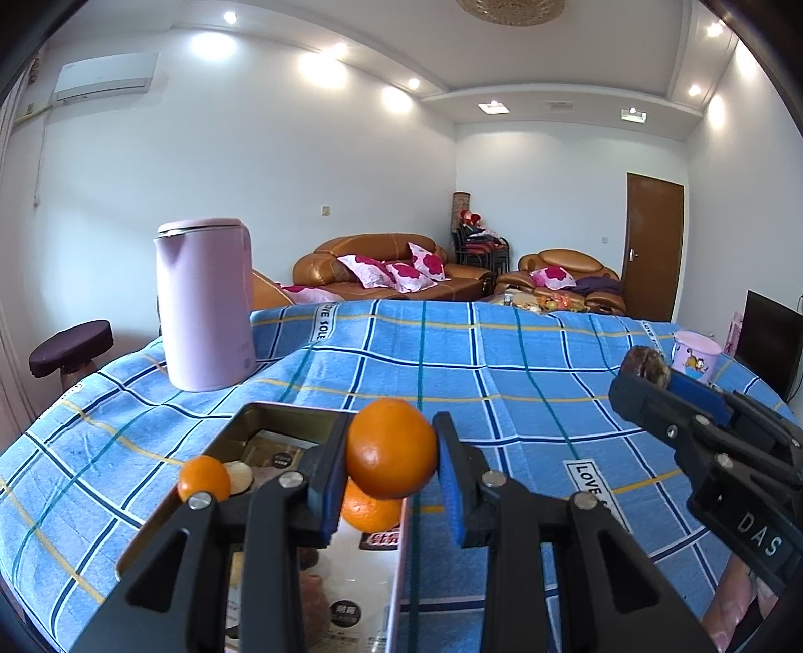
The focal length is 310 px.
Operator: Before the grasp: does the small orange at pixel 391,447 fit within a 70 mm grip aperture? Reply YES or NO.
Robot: YES
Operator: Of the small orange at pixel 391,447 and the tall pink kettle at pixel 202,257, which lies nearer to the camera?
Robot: small orange
